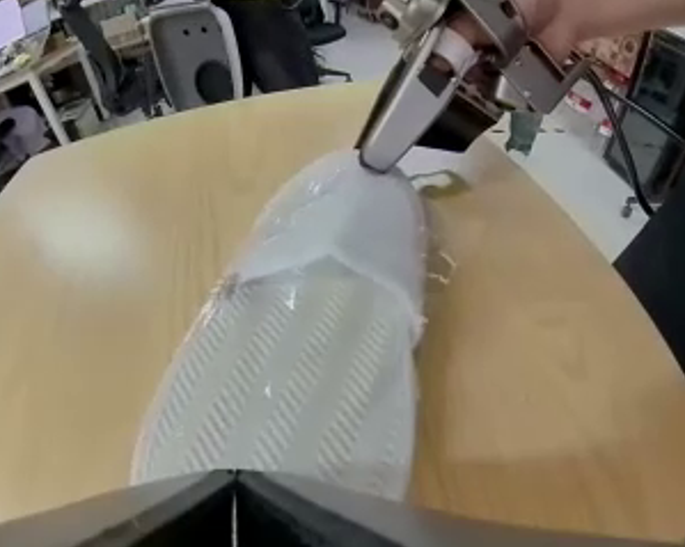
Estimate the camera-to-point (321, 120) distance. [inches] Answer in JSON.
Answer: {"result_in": 15.7}
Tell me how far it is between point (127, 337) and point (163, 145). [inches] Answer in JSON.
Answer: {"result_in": 11.3}
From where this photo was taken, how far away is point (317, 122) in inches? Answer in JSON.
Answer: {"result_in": 15.4}
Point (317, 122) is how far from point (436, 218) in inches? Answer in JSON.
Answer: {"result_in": 7.9}
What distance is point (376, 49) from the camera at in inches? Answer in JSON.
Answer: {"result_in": 135.0}
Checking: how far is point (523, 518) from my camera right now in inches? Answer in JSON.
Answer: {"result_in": 5.4}
